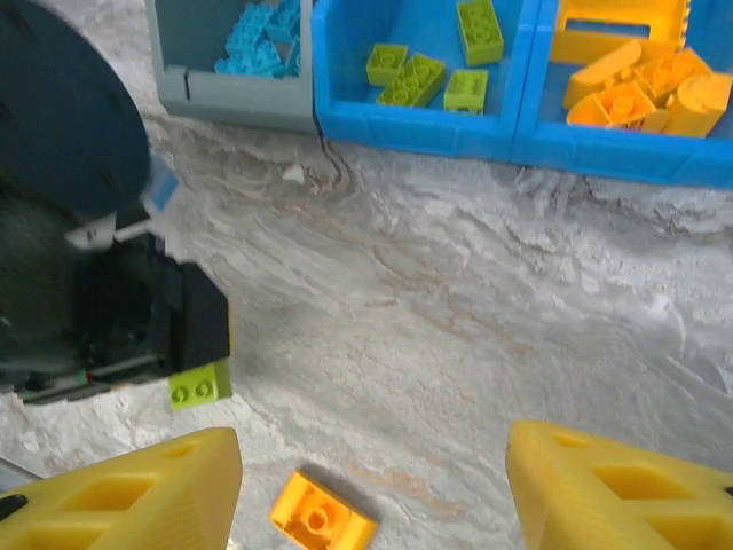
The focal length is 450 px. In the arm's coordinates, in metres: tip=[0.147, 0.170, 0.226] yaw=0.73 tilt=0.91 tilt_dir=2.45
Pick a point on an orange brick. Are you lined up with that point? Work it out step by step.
Orange brick: pixel (322, 519)
Spot straight below the gripper: (436, 476)
Error right in the picture ≈ -0.068 m
Error up in the picture ≈ -0.022 m
Picture right, in the arm's axes = (cos(yaw), sin(yaw)) = (cos(0.73), sin(0.73)) = (0.745, 0.667)
Picture up, in the arm's axes = (-sin(yaw), cos(yaw)) = (-0.667, 0.745)
Move = error right × picture right + error up × picture up = -0.068 × (0.745, 0.667) + (-0.022) × (-0.667, 0.745) = (-0.036, -0.062) m
New position = tip + move = (0.147, 0.170) + (-0.036, -0.062) = (0.111, 0.108) m
Length of the move = √((-0.036)² + (-0.062)²) = 0.072 m
Lined up (within 0.02 m)? 0.072 ≥ 0.02, so no
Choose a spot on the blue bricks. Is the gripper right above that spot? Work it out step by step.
Blue bricks: pixel (263, 46)
Spot straight below the gripper: (436, 476)
Error right in the picture ≈ -0.133 m
Error up in the picture ≈ 0.389 m
Picture right, in the arm's axes = (cos(yaw), sin(yaw)) = (cos(0.73), sin(0.73)) = (0.745, 0.667)
Picture up, in the arm's axes = (-sin(yaw), cos(yaw)) = (-0.667, 0.745)
Move = error right × picture right + error up × picture up = -0.133 × (0.745, 0.667) + 0.389 × (-0.667, 0.745) = (-0.359, 0.201) m
New position = tip + move = (0.147, 0.170) + (-0.359, 0.201) = (-0.212, 0.371) m
Length of the move = √((-0.359)² + 0.201²) = 0.411 m
Lined up (within 0.02 m)? 0.411 ≥ 0.02, so no
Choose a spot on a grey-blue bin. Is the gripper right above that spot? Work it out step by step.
Grey-blue bin: pixel (235, 97)
Spot straight below the gripper: (436, 476)
Error right in the picture ≈ -0.141 m
Error up in the picture ≈ 0.294 m
Picture right, in the arm's axes = (cos(yaw), sin(yaw)) = (cos(0.73), sin(0.73)) = (0.745, 0.667)
Picture up, in the arm's axes = (-sin(yaw), cos(yaw)) = (-0.667, 0.745)
Move = error right × picture right + error up × picture up = -0.141 × (0.745, 0.667) + 0.294 × (-0.667, 0.745) = (-0.301, 0.125) m
New position = tip + move = (0.147, 0.170) + (-0.301, 0.125) = (-0.154, 0.295) m
Length of the move = √((-0.301)² + 0.125²) = 0.326 m
Lined up (within 0.02 m)? 0.326 ≥ 0.02, so no
